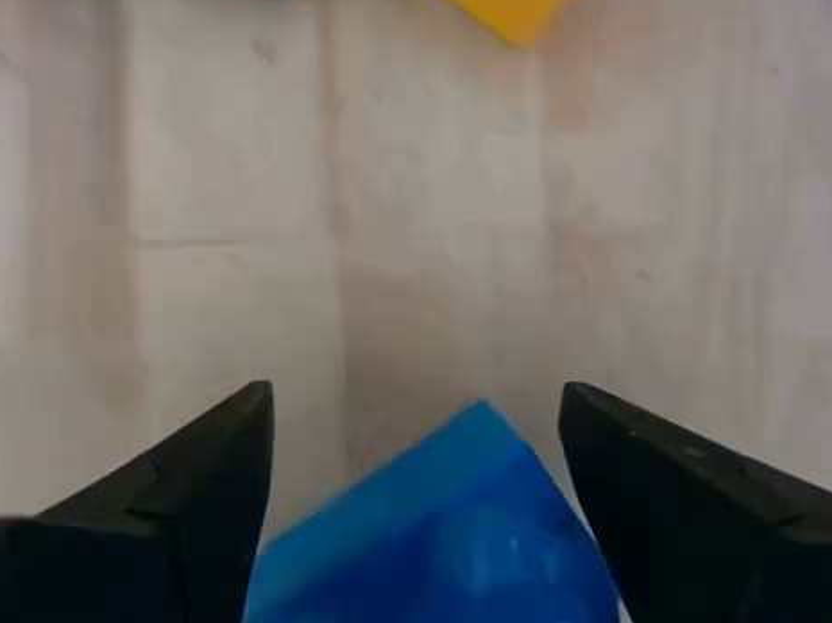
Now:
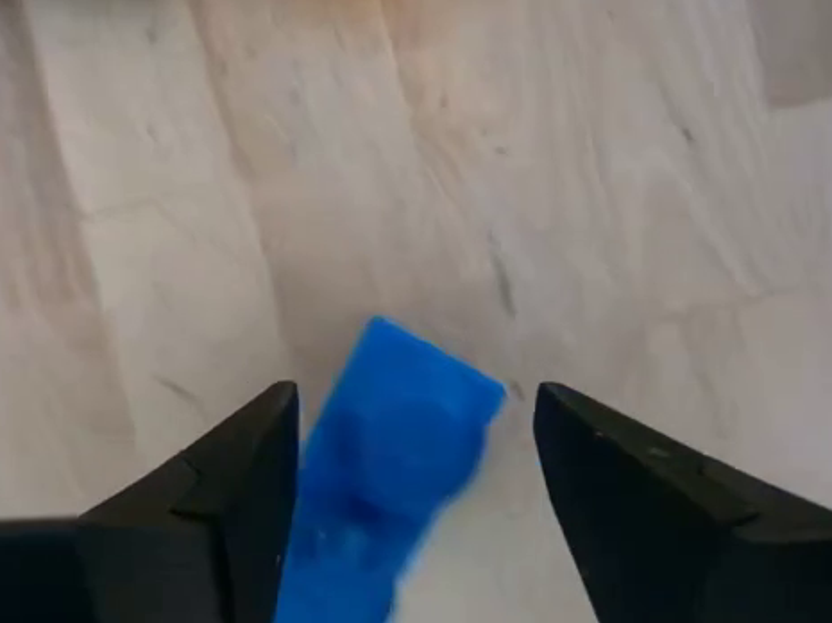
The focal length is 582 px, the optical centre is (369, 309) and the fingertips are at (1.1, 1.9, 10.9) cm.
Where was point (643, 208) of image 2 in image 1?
[797, 374]
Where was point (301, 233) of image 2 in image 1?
[389, 315]
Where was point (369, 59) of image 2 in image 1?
[510, 136]
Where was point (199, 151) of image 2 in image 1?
[291, 194]
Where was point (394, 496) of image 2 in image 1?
out of view
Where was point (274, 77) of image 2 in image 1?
[396, 130]
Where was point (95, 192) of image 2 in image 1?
[160, 219]
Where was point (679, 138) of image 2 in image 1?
out of view
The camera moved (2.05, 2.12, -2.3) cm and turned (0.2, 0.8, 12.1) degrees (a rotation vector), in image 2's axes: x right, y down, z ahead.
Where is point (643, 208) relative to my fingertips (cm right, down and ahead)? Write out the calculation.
Match in image 1: (797, 374)
Lens distortion: small
Without the rotation = (797, 374) rotated by (-0.2, -0.8, -12.1) degrees = (789, 286)
Shift in x = 789 − 643 = 146 px
Pixels from centre = 789 − 369 = 420 px
Depth = (focal length × move right − pixels from centre × move ahead) ÷ shift = (582 × 2.05 − 420 × (-2.3)) ÷ 146 = (1193.1 − (-966)) ÷ 146 = 2159.1 ÷ 146 = 14.8 cm
Right of the camera = (x − centre x) × depth ÷ focal length = (643 − 369) × 14.8 ÷ 582 = 7.0 cm
Down from the camera = (y − centre y) × depth ÷ focal length = (208 − 309) × 14.8 ÷ 582 = -2.6 cm
From the fingertips = (right, down, depth) − fingertips = (7.0, -2.6, 14.8) − (1.1, 1.9, 10.9) = (5.9, -4.5, 3.9) cm
Between the fingers? no
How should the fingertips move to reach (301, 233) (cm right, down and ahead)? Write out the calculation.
Match in image 1: (389, 315)
Lens distortion: small
Without the rotation = (389, 315) rotated by (-0.2, -0.8, -12.1) degrees = (382, 314)
Shift in x = 382 − 301 = 81 px
Pixels from centre = 382 − 369 = 13 px
Depth = (focal length × move right − pixels from centre × move ahead) ÷ shift = (582 × 2.05 − 13 × (-2.3)) ÷ 81 = (1193.1 − (-29.9)) ÷ 81 = 1223 ÷ 81 = 15.1 cm
Right of the camera = (x − centre x) × depth ÷ focal length = (301 − 369) × 15.1 ÷ 582 = -1.8 cm
Down from the camera = (y − centre y) × depth ÷ focal length = (233 − 309) × 15.1 ÷ 582 = -2.0 cm
From the fingertips = (right, down, depth) − fingertips = (-1.8, -2.0, 15.1) − (1.1, 1.9, 10.9) = (-2.9, -3.9, 4.2) cm
Between the fingers? no
